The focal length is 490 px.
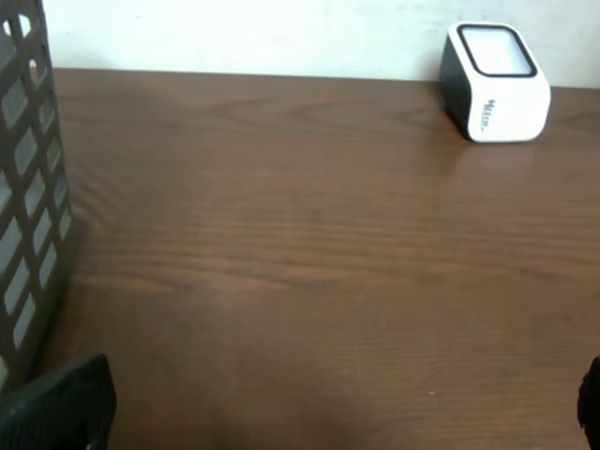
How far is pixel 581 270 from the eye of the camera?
347 millimetres

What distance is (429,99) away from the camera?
0.557 metres

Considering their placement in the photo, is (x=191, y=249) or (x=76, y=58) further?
(x=76, y=58)

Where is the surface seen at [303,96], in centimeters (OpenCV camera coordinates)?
(0.5, -14.3, 54.2)

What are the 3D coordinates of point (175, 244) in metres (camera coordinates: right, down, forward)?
(-0.085, 0.013, 0.347)

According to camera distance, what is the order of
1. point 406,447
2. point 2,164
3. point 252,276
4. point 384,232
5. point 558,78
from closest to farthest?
point 2,164 → point 406,447 → point 252,276 → point 384,232 → point 558,78

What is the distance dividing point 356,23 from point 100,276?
393 millimetres

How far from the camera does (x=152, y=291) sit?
12.35 inches

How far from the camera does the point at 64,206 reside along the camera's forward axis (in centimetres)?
29.4

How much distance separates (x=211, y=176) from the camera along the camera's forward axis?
413mm

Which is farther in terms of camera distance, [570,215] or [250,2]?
[250,2]

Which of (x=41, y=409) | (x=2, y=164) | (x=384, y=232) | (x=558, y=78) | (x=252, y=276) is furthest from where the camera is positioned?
(x=558, y=78)

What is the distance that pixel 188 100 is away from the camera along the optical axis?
20.29 inches

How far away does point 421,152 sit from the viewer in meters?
0.464

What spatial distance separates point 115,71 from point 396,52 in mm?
320

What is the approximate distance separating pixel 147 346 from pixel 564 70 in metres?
0.588

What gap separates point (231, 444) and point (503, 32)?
18.07 inches

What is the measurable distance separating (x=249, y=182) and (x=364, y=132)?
143 millimetres

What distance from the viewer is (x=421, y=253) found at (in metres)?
0.353

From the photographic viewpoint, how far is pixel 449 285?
33.0 cm

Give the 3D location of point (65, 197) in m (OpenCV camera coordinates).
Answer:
(-0.134, -0.016, 0.296)

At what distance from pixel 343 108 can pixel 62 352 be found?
1.180 ft

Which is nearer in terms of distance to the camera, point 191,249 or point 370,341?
point 370,341
